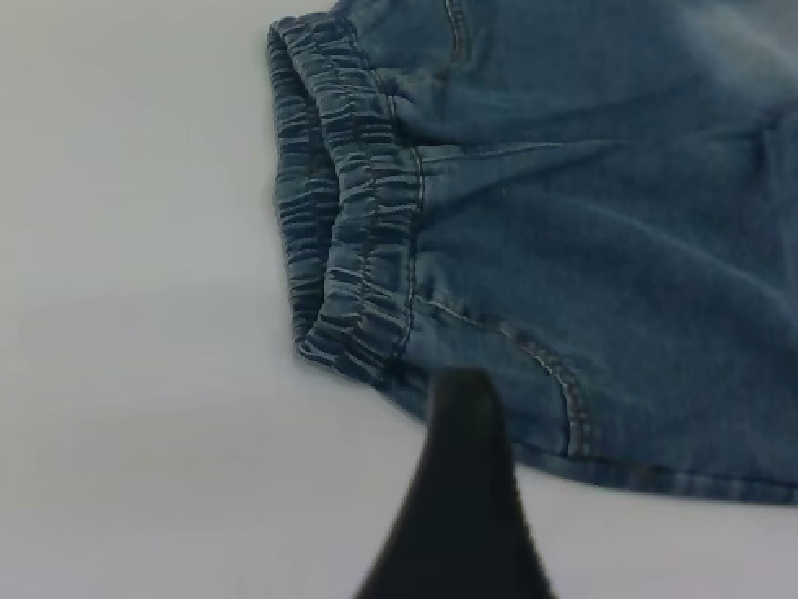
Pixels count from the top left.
### 6cm wide hole, the waistband pass or not
(yes/no)
no

### What distance is the waistband from the camera at? Tell me briefly.
The scene depth at the waistband is 51.5cm.

